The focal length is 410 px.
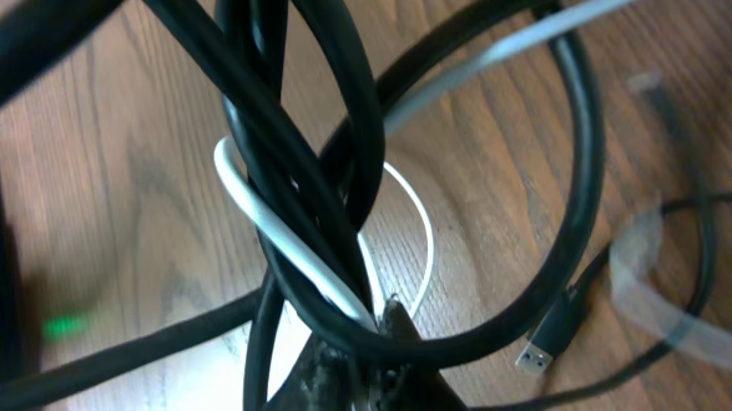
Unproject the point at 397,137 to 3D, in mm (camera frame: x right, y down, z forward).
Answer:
(18, -40, 237)

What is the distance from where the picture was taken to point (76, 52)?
359 millimetres

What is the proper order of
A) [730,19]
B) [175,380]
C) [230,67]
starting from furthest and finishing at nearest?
[175,380], [730,19], [230,67]

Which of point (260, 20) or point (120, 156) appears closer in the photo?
point (260, 20)

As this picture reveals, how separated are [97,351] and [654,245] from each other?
358 mm

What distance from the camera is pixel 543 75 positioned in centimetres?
21.2

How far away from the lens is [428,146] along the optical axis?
0.752 feet

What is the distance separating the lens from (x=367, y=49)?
252 millimetres

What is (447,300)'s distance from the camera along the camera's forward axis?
8.43 inches

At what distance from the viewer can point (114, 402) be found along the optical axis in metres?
0.286

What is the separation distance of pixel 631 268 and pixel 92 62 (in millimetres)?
427

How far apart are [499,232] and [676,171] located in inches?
3.24

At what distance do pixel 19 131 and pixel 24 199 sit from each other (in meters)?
0.072

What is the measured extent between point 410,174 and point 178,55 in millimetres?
215

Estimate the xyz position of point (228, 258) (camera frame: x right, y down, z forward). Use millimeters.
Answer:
(-91, 35, 267)

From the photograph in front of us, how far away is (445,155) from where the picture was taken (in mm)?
225

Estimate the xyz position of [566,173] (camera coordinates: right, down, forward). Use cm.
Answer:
(10.0, -1.6, 20.2)

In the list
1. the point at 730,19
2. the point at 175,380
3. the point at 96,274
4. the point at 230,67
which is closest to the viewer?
the point at 230,67

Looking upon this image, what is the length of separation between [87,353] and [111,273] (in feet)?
0.206

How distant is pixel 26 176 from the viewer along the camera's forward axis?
361mm

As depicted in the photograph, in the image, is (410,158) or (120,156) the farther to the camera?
(120,156)

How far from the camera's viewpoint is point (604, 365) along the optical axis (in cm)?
18.6
